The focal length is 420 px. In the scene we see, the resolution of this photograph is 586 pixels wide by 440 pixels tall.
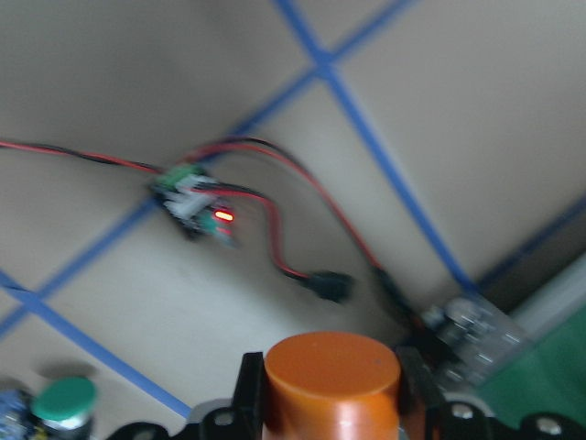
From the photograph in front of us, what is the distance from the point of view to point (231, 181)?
0.932ft

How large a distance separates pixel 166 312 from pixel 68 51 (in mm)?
177

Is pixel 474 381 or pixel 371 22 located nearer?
pixel 371 22

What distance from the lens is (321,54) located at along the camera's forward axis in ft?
0.887

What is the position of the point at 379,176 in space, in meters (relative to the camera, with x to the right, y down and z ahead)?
(0.061, -0.033, 0.310)

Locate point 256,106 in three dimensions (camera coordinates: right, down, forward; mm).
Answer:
(-25, -73, 271)

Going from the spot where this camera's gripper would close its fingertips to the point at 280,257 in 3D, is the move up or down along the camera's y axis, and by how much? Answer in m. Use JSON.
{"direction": "up", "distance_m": 0.031}

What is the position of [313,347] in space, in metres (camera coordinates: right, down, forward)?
(0.006, 0.044, 0.148)

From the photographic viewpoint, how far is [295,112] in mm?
279

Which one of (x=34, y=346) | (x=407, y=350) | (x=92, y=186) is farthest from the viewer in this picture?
(x=34, y=346)

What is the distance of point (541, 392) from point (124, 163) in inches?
13.63

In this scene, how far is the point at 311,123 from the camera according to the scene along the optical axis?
284 mm

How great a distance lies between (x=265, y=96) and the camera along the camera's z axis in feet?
0.888

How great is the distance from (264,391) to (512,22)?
297 mm

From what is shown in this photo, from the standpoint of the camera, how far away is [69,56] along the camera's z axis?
0.775 ft

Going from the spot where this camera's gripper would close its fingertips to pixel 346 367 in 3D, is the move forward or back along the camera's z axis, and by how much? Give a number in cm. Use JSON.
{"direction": "back", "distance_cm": 2.3}

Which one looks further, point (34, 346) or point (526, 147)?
point (526, 147)

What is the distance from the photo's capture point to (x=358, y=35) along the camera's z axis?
272 mm

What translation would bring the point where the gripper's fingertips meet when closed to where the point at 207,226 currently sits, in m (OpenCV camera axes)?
(-0.071, -0.054, 0.122)

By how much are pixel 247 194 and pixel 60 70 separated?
0.128 meters

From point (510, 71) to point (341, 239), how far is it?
173 mm

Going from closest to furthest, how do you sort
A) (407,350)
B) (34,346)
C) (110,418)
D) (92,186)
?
1. (407,350)
2. (92,186)
3. (34,346)
4. (110,418)

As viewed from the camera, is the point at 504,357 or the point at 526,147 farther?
the point at 526,147

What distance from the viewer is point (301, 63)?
269 mm

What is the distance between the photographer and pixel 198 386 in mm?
334

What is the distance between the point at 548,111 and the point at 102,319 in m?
0.364

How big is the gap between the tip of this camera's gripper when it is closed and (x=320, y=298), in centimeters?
16.2
